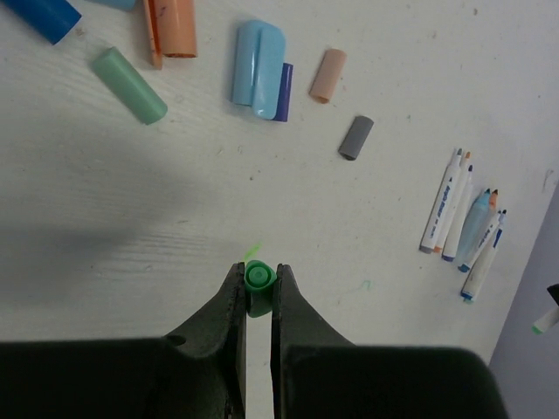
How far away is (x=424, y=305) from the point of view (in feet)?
1.314

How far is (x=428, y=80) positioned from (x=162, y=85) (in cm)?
22.6

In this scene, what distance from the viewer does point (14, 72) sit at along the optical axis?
0.386 feet

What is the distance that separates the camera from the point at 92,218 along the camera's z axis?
146 millimetres

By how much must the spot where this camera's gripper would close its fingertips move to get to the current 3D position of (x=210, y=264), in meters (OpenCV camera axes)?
(-0.034, 0.005, 0.044)

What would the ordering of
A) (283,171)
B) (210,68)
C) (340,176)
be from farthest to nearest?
(340,176) → (283,171) → (210,68)

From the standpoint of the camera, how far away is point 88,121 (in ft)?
0.446

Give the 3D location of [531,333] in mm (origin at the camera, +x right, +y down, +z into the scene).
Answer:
(508, 249, 693)

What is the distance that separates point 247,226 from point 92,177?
0.285 ft

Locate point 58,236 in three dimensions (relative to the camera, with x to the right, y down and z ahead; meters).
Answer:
(-0.094, 0.010, 0.139)

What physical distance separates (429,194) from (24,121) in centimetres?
32.0

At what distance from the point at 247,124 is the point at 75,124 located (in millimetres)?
81

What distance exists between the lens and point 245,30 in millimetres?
159

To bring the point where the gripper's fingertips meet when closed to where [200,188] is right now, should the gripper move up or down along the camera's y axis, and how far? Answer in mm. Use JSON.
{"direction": "up", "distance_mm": 36}

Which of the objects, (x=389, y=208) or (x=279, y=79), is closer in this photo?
(x=279, y=79)

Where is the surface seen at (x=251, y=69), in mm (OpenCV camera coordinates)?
(-16, -68, 161)

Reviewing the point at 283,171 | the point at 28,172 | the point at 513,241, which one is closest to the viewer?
the point at 28,172

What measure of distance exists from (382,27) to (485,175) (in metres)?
0.269

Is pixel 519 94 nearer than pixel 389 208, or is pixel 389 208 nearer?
pixel 389 208

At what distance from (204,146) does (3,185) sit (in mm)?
82

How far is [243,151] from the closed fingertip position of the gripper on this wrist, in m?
0.071

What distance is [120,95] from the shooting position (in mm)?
137

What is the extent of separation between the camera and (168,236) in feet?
0.562

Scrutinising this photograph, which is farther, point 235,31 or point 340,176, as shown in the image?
point 340,176

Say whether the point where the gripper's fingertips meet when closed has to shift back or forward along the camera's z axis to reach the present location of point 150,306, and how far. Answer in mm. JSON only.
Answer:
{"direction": "forward", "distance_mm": 27}

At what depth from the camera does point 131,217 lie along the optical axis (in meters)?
0.157

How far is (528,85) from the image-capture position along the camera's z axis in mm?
431
